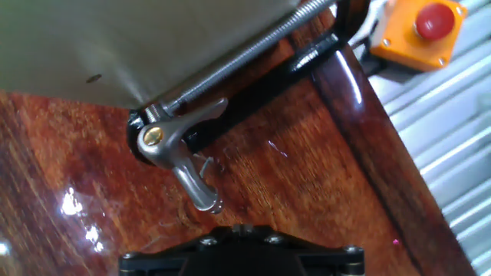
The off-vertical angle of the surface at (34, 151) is 90°.
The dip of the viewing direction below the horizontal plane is 88°.
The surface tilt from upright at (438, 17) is 76°.
